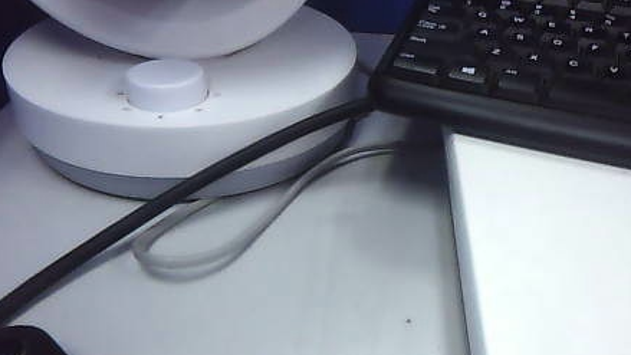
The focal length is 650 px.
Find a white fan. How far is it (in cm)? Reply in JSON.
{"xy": [180, 99], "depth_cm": 33.3}
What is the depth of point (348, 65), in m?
0.386
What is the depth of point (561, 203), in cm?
26.9
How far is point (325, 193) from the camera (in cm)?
36.7
